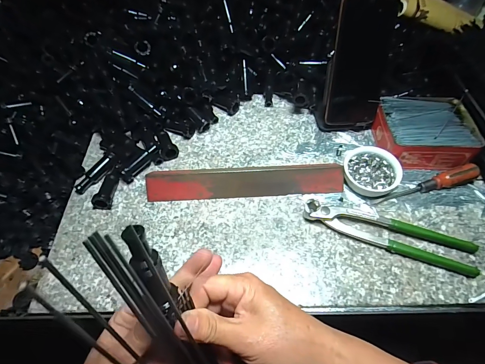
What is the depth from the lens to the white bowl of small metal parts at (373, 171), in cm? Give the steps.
Edge pixels: (343, 171), (403, 171)
True span parallel to the image plane ≈ 8.1 cm
Span in pixels = 403 - 343 = 60 px
Focal length ≈ 300 px
Distance = focal length × true span / span in pixels = 300 × 8.1 / 60 = 40.5 cm
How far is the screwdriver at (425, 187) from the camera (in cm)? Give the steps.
Edge pixels: (368, 204), (479, 169)
True span parallel to the image plane ≈ 15.3 cm
Span in pixels = √((479 - 368)² + (204 - 169)²) = 116 px
Distance = focal length × true span / span in pixels = 300 × 15.3 / 116 = 39.6 cm
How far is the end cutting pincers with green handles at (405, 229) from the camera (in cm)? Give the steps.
Edge pixels: (303, 213), (479, 270)
True span parallel to the image plane ≈ 22.2 cm
Span in pixels = √((479 - 303)² + (270 - 213)²) = 185 px
Distance = focal length × true span / span in pixels = 300 × 22.2 / 185 = 36.0 cm
